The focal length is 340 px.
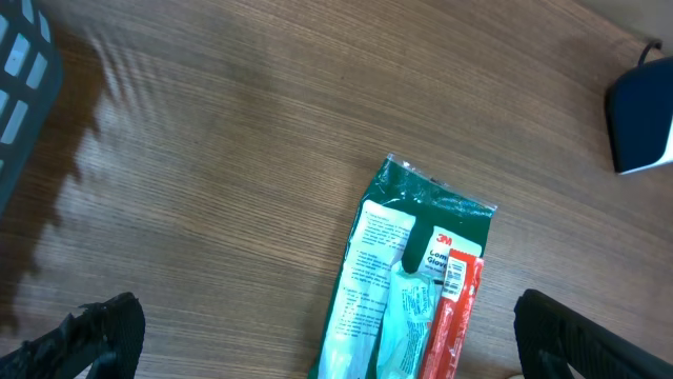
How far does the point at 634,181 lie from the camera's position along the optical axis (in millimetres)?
412

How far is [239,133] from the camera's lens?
0.288 meters

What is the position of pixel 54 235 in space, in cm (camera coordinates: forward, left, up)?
(24.6, 20.7, -3.3)

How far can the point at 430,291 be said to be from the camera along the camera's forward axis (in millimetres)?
277

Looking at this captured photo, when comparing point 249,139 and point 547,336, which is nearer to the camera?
point 547,336

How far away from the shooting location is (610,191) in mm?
400

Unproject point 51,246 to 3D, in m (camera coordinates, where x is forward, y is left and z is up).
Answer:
(0.245, 0.208, -0.041)

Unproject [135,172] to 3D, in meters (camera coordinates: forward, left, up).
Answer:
(0.264, 0.157, 0.014)

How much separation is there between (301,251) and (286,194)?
5.1cm

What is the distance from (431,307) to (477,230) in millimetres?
107

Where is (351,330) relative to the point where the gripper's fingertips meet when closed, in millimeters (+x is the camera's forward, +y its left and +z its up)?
(190, -13, -83)

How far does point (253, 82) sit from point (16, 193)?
0.191 meters

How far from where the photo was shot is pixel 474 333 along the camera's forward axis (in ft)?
1.108

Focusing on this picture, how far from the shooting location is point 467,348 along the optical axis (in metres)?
0.334

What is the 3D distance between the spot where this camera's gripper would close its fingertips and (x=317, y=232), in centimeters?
20.6

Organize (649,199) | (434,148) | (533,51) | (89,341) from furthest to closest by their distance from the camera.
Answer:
1. (649,199)
2. (533,51)
3. (434,148)
4. (89,341)

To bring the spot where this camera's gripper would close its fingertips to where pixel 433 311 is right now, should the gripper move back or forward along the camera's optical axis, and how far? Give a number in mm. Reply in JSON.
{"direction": "forward", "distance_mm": 178}

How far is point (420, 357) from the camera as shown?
0.267 m

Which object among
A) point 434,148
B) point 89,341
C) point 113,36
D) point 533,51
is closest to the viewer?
point 89,341

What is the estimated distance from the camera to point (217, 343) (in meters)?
0.272

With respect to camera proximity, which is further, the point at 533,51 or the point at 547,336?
the point at 533,51

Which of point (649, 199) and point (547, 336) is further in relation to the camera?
point (649, 199)

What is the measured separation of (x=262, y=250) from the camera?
0.939 feet

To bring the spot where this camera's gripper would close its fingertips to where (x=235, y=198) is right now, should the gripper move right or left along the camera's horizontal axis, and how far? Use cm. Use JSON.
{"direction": "left", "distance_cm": 8.4}

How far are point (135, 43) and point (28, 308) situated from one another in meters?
0.211

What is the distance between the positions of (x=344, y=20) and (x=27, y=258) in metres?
0.319

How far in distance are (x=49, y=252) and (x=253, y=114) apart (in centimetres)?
18.2
